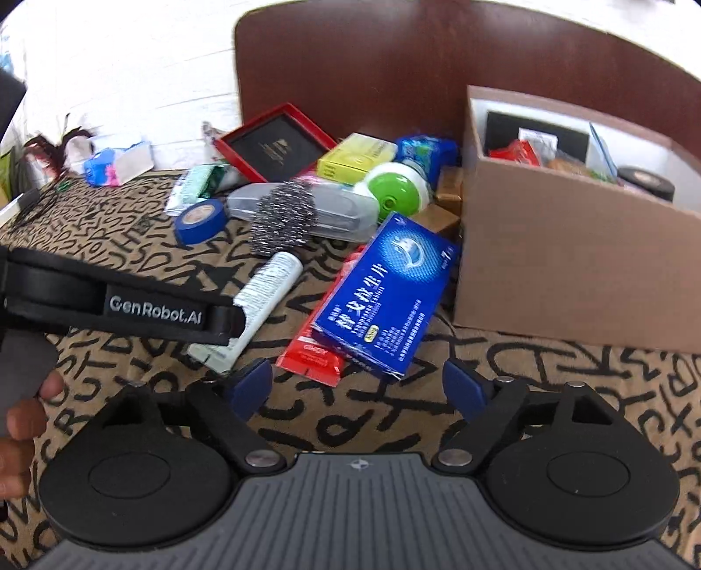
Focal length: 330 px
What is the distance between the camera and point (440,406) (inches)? 6.6 in
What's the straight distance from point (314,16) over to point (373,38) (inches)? 3.5 in
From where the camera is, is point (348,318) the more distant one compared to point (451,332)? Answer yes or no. no
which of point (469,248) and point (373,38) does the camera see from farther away point (373,38)
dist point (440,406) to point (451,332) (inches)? 2.3 in
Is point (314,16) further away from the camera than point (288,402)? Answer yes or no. yes
